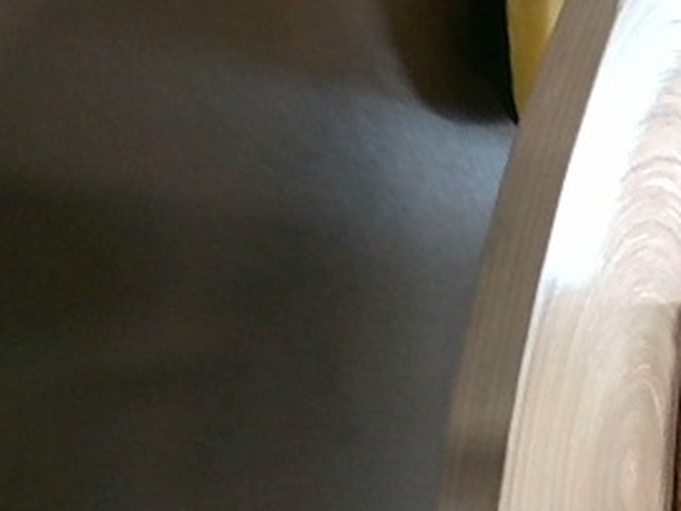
<question>What distance separates the spot at column 449, row 219 from the spot at column 306, row 346?
a) 4 cm
b) 23 cm
c) 8 cm
d) 13 cm</question>
<answer>c) 8 cm</answer>
<question>Estimate the depth separation of the spot at column 306, row 346 relative to the spot at column 569, row 254.
a) 4 cm
b) 10 cm
c) 2 cm
d) 6 cm</question>
<answer>d) 6 cm</answer>
<question>Depth of the spot at column 624, row 417 minus depth of the spot at column 522, row 296?
a) 11 cm
b) 41 cm
c) 21 cm
d) 77 cm</question>
<answer>a) 11 cm</answer>
<question>Report the depth value at the spot at column 91, row 184.
a) 6 cm
b) 20 cm
c) 35 cm
d) 11 cm</question>
<answer>b) 20 cm</answer>
<question>Estimate the real-world distance between the spot at column 63, row 462 and the spot at column 624, row 417.
a) 13 cm
b) 7 cm</question>
<answer>a) 13 cm</answer>
<question>Distance between the spot at column 569, row 254 and the spot at column 91, row 184 please
a) 19 cm
b) 6 cm
c) 9 cm
d) 13 cm</question>
<answer>c) 9 cm</answer>
